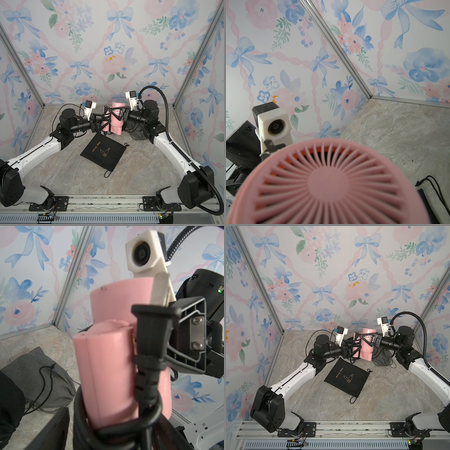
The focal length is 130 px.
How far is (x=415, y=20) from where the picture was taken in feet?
1.30

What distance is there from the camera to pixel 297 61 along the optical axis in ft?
2.28

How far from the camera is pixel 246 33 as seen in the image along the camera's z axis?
0.58 metres

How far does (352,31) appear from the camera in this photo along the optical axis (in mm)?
597

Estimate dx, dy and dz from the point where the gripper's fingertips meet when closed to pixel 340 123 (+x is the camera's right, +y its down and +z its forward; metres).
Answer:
(0.022, 0.026, 0.771)

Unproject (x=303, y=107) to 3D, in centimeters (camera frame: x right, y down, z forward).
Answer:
(-21.2, -2.7, 74.8)

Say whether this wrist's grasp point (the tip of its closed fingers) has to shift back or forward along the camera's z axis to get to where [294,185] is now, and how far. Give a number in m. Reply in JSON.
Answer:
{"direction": "back", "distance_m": 0.028}

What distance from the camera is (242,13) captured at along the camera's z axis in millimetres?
559

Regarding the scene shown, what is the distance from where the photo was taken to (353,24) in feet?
1.85

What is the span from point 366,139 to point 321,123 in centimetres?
30.5

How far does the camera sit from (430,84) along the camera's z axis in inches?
19.99

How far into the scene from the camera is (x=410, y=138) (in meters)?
0.50

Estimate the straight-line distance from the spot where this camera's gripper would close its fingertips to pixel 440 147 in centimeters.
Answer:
46.9

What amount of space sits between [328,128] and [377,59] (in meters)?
0.48

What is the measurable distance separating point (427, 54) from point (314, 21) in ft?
1.90

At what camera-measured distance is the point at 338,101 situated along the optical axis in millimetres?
833

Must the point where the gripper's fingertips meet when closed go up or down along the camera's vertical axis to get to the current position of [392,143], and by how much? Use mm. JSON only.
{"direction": "down", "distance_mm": 72}

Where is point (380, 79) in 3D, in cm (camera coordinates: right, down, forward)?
(22.5, -16.3, 70.1)

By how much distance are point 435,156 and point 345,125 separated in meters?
0.53

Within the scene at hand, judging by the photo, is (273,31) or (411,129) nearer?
(411,129)

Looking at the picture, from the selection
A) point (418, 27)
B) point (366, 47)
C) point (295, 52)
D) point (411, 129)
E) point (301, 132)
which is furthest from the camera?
point (301, 132)

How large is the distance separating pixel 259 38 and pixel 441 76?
80.0cm

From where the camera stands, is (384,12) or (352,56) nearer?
(384,12)

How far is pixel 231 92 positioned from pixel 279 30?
1.254 ft

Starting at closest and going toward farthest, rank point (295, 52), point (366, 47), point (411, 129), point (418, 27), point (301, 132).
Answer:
point (418, 27)
point (411, 129)
point (366, 47)
point (295, 52)
point (301, 132)

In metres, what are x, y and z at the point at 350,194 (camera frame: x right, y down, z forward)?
(0.007, 0.041, 0.068)
